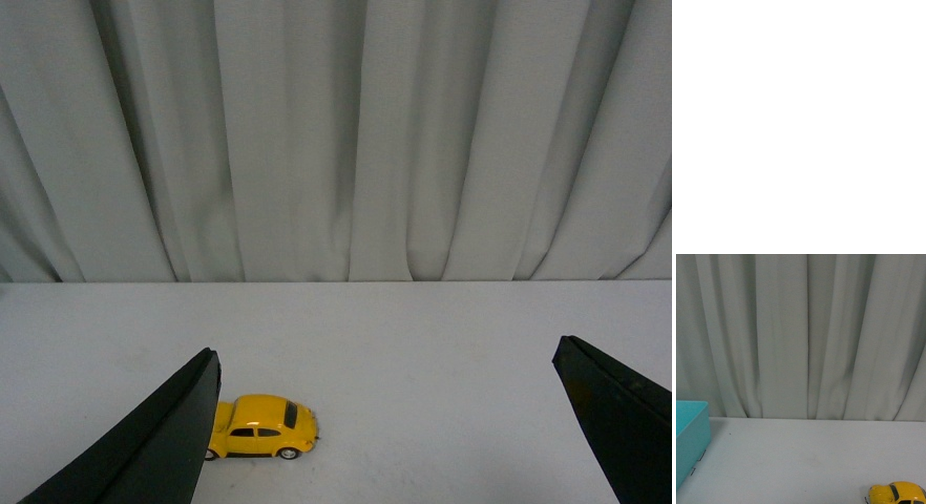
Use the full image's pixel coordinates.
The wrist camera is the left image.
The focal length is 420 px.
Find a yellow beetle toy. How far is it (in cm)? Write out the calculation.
Pixel: (263, 422)
Edges: (261, 394), (262, 455)
Apparent span = sqrt((262 - 261)^2 + (455 - 394)^2) = 61 px
Real span: about 4.9 cm
Distance from the camera = focal length * real span / apparent span = 420 * 4.9 / 61 = 33.7 cm
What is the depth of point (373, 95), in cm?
41.2
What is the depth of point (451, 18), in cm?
40.2
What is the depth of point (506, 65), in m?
0.40
